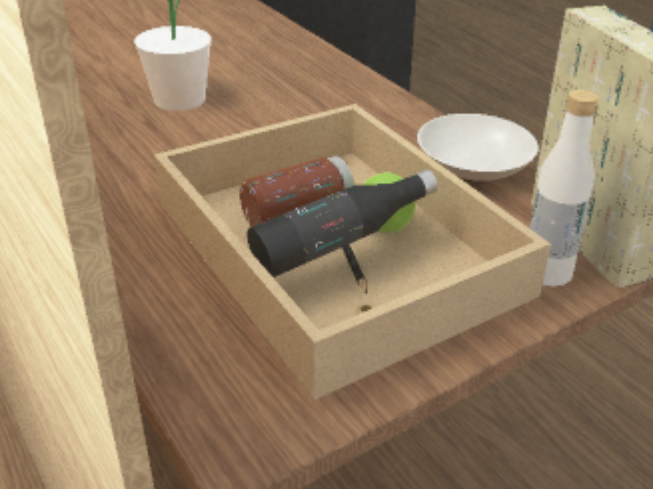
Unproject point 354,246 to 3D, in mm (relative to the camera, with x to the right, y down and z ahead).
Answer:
(35, 2, 963)

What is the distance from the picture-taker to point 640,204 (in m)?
0.831

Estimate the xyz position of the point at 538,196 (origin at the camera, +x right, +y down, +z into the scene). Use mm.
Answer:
(238, -54, 862)

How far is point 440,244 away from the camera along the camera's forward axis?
96.6cm

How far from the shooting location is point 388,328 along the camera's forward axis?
768 mm

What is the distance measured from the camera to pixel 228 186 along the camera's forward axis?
106.8 cm

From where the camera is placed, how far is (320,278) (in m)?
0.912

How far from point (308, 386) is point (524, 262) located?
0.881 feet

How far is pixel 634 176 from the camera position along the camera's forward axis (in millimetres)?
830

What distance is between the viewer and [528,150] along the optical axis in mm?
1112

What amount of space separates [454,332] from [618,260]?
0.222 m

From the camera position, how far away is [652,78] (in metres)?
0.772

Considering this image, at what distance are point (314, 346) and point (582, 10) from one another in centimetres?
50.4

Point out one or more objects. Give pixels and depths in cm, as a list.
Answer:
- box (628, 132): 82.5 cm
- bowl (478, 146): 116.6 cm
- jar (292, 188): 95.2 cm
- bottle (332, 222): 85.7 cm
